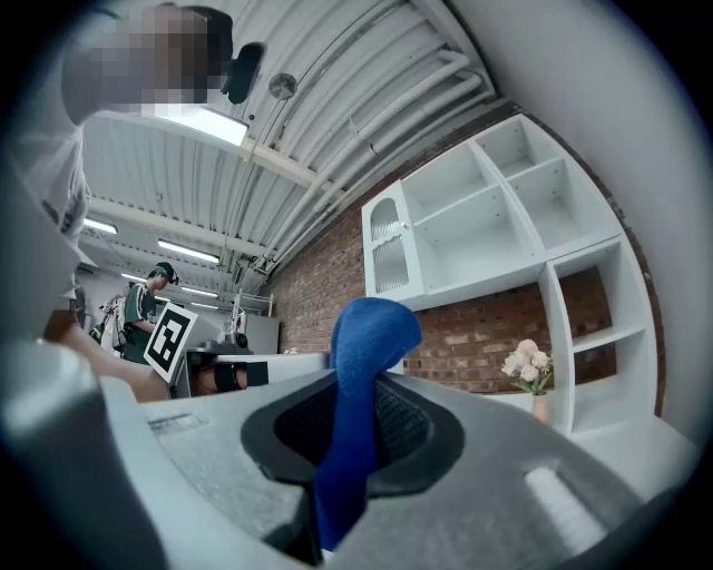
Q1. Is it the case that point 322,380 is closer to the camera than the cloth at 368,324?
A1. yes

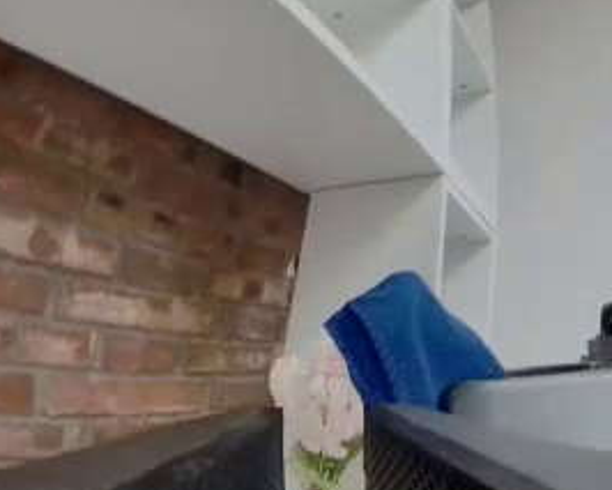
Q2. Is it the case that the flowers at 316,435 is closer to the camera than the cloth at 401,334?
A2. no

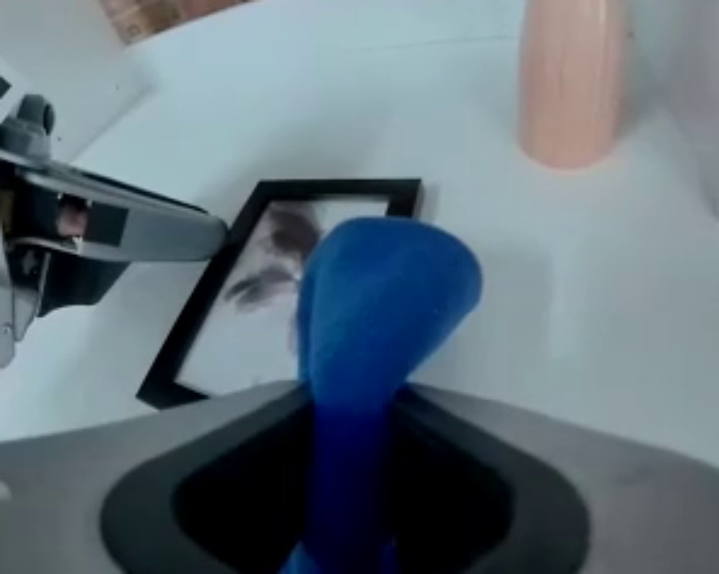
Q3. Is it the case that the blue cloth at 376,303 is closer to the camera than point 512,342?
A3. yes

